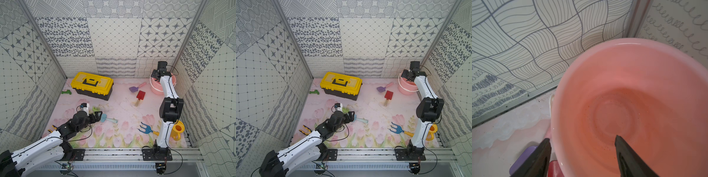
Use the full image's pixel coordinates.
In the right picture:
Relative to the end effector, the pink bucket located at 564,85 falls on the left.
The camera's distance to the pink bucket located at 564,85 comes out to 6 inches.
